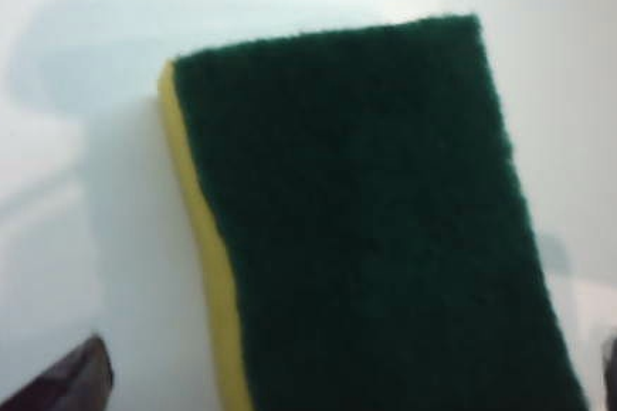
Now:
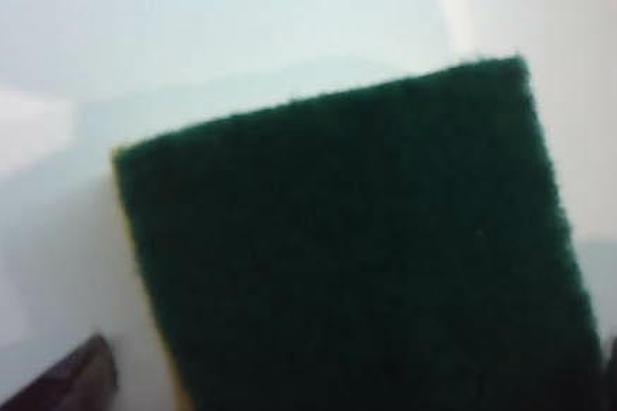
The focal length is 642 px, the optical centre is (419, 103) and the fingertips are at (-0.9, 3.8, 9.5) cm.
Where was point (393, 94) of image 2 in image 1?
[377, 35]
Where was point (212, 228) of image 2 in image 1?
[242, 117]
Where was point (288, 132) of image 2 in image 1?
[299, 56]
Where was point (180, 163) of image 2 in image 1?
[220, 71]
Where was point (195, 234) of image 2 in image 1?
[230, 121]
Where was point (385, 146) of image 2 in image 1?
[370, 74]
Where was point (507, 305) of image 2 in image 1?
[457, 195]
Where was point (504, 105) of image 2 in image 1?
[461, 50]
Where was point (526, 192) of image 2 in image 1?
[478, 117]
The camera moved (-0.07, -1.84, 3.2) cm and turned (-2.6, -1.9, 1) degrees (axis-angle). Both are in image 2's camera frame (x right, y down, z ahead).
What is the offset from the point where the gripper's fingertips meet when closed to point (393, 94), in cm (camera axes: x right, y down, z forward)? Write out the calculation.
In image 1: (377, 35)
Lens distortion: small
Without the rotation = (377, 35) rotated by (2.6, 1.9, -1) degrees = (397, 6)
Shift in y = 6 - 94 = -88 px
Pixels from centre = 6 - 103 = -97 px
Depth = (focal length × move down - pixels from centre × move ahead) / shift = (642 × (-1.84) - (-97) × 3.2) / (-88) = (-1181.28 - (-310.4)) / (-88) = -870.88 / (-88) = 9.9 cm
Right of the camera = (x - centre x) × depth / focal length = (393 - 419) × 9.9 / 642 = -0.4 cm
Down from the camera = (y - centre y) × depth / focal length = (94 - 103) × 9.9 / 642 = -0.1 cm
Offset = (right, down, depth) - fingertips = (-0.4, -0.1, 9.9) - (-0.9, 3.8, 9.5) = (0.5, -3.9, 0.4) cm
Between the fingers? no
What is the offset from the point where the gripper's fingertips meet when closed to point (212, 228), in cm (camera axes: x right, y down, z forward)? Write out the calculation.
In image 1: (242, 117)
Lens distortion: small
Without the rotation = (242, 117) rotated by (2.6, 1.9, -1) degrees = (265, 91)
Shift in y = 91 - 228 = -137 px
Pixels from centre = 91 - 103 = -12 px
Depth = (focal length × move down - pixels from centre × move ahead) / shift = (642 × (-1.84) - (-12) × 3.2) / (-137) = (-1181.28 - (-38.4)) / (-137) = -1142.88 / (-137) = 8.3 cm
Right of the camera = (x - centre x) × depth / focal length = (212 - 419) × 8.3 / 642 = -2.7 cm
Down from the camera = (y - centre y) × depth / focal length = (228 - 103) × 8.3 / 642 = 1.6 cm
Offset = (right, down, depth) - fingertips = (-2.7, 1.6, 8.3) - (-0.9, 3.8, 9.5) = (-1.8, -2.2, -1.2) cm
Between the fingers? no
